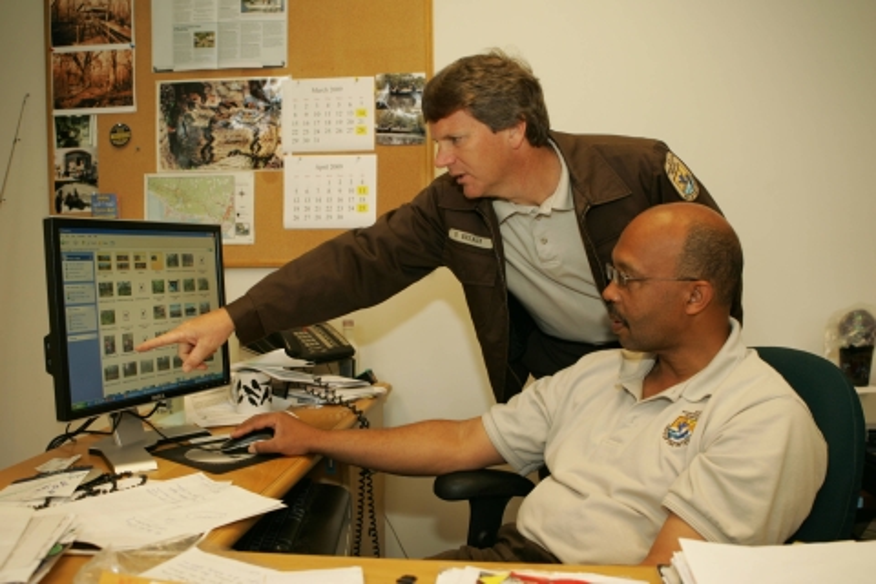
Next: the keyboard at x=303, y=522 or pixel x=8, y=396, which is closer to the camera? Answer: keyboard at x=303, y=522
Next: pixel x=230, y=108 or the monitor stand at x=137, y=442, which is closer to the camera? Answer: monitor stand at x=137, y=442
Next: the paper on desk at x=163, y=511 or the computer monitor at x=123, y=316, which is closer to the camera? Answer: paper on desk
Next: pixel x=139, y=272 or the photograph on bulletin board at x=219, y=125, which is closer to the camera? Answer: pixel x=139, y=272
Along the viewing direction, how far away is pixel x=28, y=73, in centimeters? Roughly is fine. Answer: 235
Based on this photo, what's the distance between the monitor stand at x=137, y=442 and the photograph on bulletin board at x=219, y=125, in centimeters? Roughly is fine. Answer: 95
